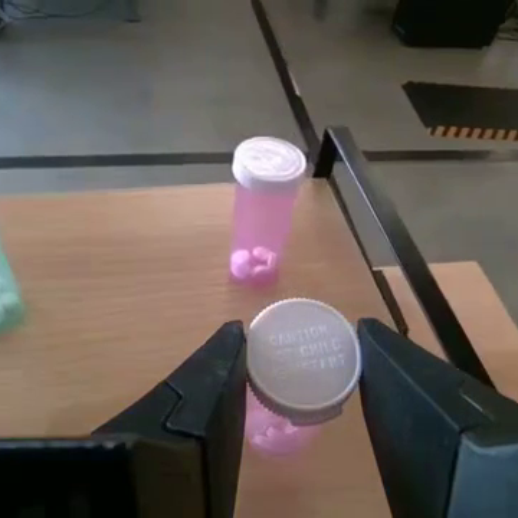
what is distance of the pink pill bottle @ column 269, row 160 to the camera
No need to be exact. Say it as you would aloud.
Seventeen centimetres
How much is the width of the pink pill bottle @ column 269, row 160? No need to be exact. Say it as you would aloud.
Two centimetres
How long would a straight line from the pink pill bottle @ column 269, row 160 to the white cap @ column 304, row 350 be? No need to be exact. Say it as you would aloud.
Nine centimetres
